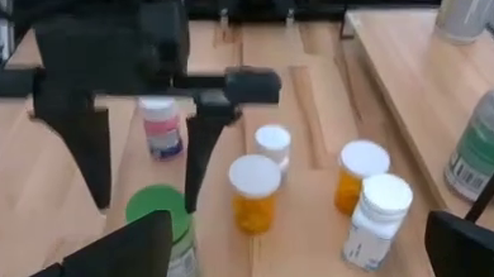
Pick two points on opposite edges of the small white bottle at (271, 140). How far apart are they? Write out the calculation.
True size ≈ 4.0 cm
Opposite edges: (257, 128), (289, 155)
Size in the image = √((289 − 257)² + (155 − 128)²) = 42 px
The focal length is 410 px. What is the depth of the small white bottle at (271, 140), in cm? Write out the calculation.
Depth = focal length × true size / size in the image = 410 × 4.0 / 42 = 39.0 cm
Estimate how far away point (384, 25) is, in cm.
59.9
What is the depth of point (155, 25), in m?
0.201
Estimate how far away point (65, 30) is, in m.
0.195
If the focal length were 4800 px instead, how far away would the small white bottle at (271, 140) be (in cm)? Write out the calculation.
Depth = focal length × true size / size in the image = 4800 × 4.0 / 42 = 457.1 cm
